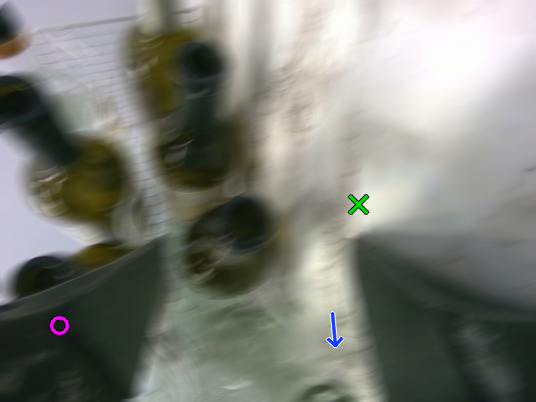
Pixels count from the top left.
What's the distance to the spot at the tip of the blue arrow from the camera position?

0.222 m

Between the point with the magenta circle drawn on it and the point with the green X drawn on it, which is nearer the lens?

the point with the magenta circle drawn on it

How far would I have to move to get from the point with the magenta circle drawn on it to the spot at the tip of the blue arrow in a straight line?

0.189 m

